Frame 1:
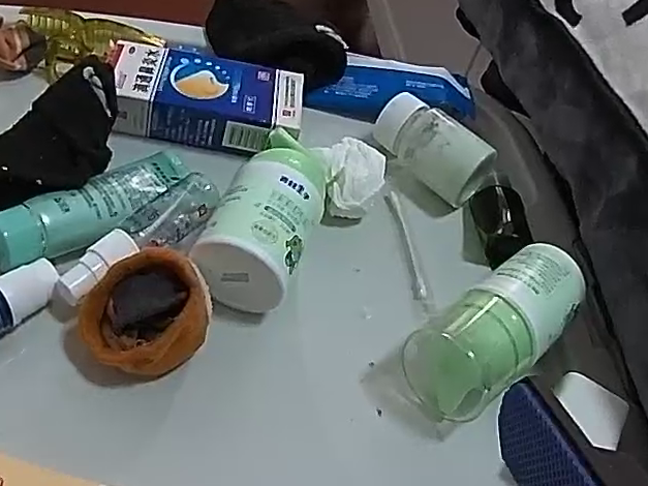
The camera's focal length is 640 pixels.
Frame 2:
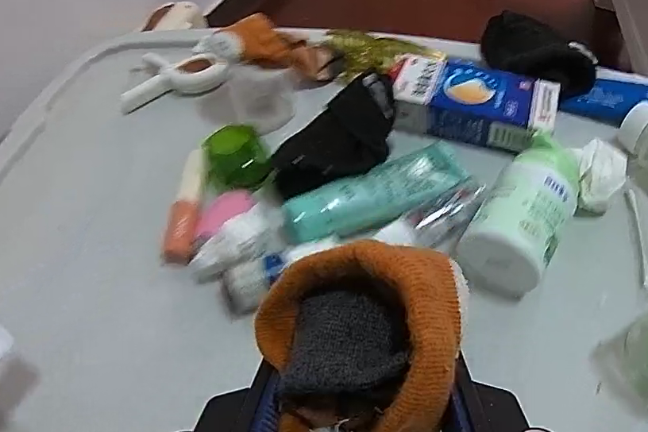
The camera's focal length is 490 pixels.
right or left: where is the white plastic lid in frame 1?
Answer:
Left
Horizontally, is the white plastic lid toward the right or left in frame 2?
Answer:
Right
